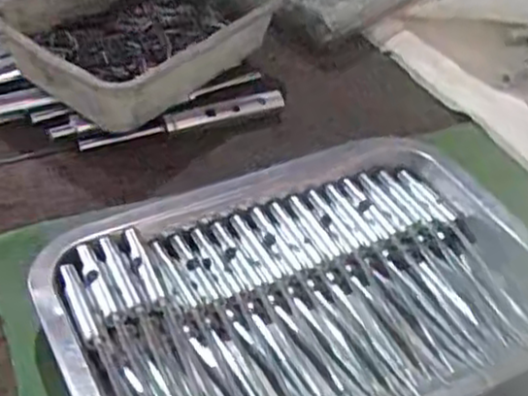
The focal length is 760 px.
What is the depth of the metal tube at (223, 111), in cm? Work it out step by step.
Edges: (164, 125), (284, 99)
True span: about 8.5 cm
Span in the image = sqrt((284 - 164)^2 + (125 - 99)^2) = 123 px
Distance from the camera = focal length * true span / span in the image = 760 * 8.5 / 123 = 52.5 cm
